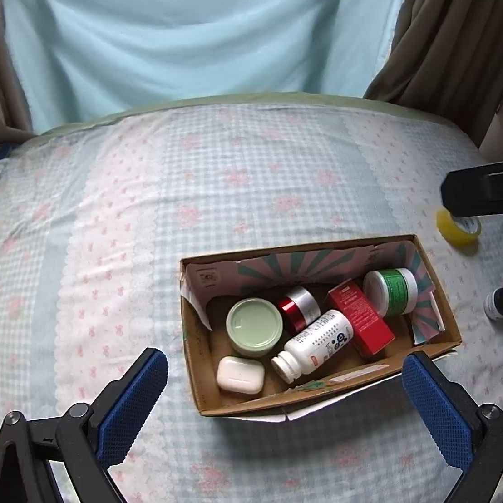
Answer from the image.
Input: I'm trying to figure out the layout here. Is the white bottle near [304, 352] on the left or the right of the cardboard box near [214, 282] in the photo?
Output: right
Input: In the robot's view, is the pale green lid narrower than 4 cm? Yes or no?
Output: no
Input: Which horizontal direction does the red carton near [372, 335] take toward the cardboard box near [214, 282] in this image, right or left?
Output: left
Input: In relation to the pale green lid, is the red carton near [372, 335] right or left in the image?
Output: right
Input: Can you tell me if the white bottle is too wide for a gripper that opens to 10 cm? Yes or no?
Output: no
